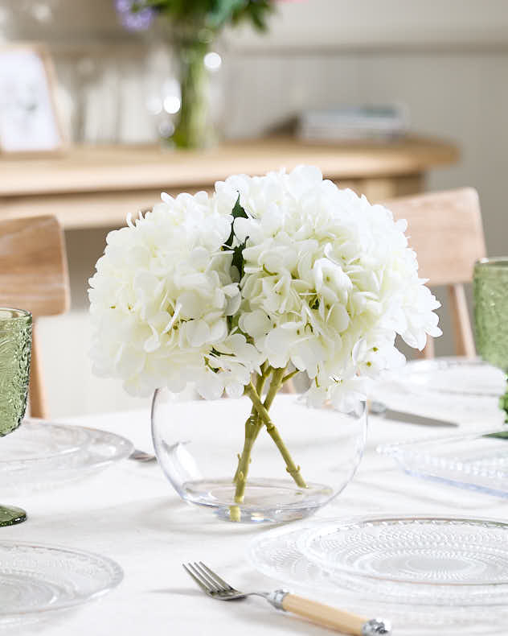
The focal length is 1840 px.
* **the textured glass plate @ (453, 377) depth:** 206 cm
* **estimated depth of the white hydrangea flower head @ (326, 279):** 144 cm
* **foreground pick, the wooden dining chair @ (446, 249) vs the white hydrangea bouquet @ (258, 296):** The white hydrangea bouquet
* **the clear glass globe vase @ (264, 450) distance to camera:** 152 cm
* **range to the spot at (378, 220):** 149 cm
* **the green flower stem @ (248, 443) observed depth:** 152 cm
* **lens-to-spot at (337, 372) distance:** 146 cm
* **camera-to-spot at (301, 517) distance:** 153 cm
